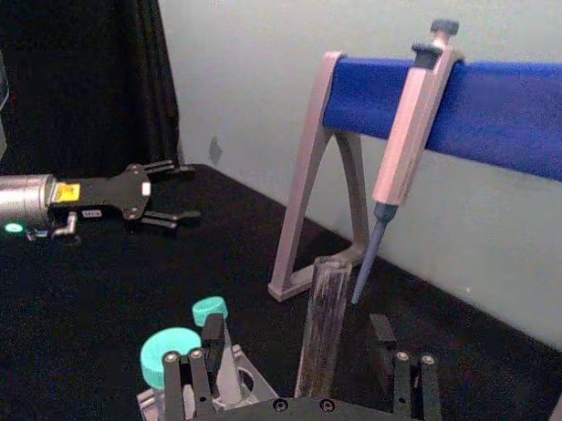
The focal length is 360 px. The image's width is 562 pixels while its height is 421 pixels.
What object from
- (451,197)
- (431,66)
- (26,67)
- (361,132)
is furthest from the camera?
(26,67)

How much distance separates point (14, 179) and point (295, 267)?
1.110ft

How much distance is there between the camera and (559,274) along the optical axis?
1.134 ft

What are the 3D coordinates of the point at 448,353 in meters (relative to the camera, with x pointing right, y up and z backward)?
(0.166, -0.142, -0.354)

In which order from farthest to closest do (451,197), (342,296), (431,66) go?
1. (451,197)
2. (431,66)
3. (342,296)

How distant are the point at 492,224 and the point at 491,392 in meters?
0.167

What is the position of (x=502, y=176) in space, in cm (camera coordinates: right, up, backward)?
(22.6, 3.5, -36.4)

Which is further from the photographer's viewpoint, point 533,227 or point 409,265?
point 409,265

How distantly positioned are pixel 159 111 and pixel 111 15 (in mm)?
247

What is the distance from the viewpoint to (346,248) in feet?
1.770

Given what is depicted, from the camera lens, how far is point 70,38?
0.838 meters

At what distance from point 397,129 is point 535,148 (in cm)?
8.8

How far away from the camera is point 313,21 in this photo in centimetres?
51.0

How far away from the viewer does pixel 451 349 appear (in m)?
0.359

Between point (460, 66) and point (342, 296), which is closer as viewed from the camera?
point (342, 296)

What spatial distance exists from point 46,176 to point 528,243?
0.496 meters

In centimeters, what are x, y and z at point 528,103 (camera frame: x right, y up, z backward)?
(15.8, 6.9, -22.8)

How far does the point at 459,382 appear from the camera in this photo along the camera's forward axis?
32.3 centimetres

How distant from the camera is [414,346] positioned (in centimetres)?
36.3

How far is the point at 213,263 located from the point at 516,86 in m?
0.400

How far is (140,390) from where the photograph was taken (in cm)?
31.6

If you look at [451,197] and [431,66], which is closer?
[431,66]

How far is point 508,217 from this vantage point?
36.9 cm
